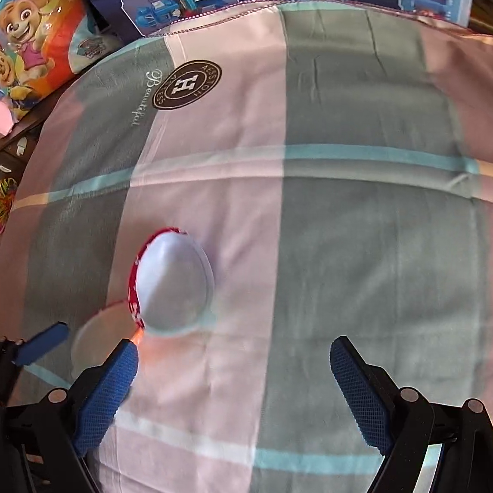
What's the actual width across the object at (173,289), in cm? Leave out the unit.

5.6

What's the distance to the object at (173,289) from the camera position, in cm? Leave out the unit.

16.7

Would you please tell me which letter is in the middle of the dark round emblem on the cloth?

The letter H

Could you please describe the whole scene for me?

A gripper with two blue-padded fingers is above a cloth with wide pink and grey-green bands crossed by pale blue stripes. A rounded white hollow piece with a red patterned edge lies on the cloth, next to a paler see-through piece. Colourful packages, one with cartoon characters, are visible at the top and left edges.

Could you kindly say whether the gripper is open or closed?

It is open.

